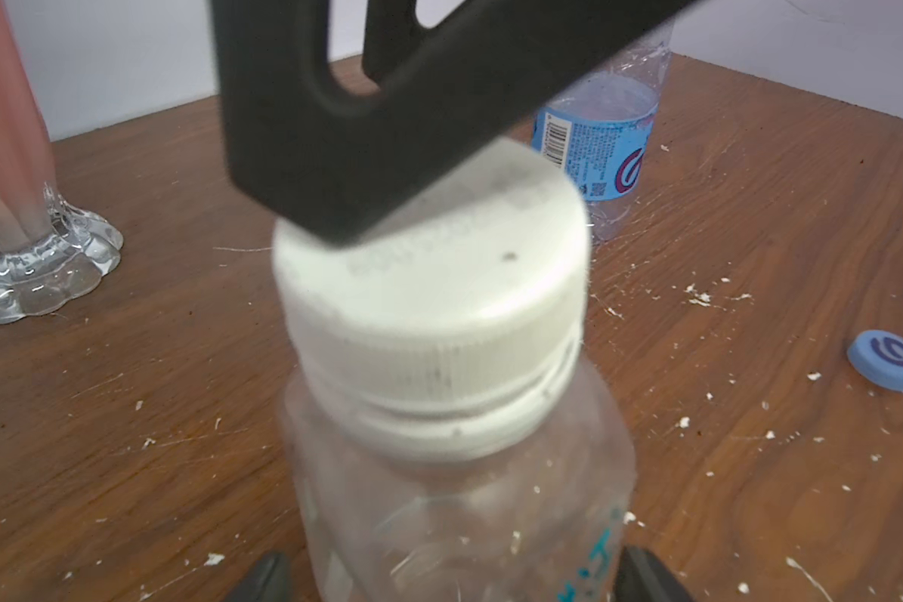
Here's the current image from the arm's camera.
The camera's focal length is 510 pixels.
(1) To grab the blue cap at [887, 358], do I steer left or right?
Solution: right
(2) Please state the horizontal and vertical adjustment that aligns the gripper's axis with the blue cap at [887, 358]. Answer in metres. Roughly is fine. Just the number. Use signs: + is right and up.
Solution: 0.23, -0.07
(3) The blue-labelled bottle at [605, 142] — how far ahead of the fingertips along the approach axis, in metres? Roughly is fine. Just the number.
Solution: 0.23
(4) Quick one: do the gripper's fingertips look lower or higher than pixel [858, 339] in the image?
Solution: lower
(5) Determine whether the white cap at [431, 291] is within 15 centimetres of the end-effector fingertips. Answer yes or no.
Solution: yes
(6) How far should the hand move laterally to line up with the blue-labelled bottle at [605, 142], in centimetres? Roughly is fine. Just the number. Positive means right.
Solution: 9
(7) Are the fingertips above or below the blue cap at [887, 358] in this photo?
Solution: below
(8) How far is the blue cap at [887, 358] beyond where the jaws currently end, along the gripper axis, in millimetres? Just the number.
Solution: 153
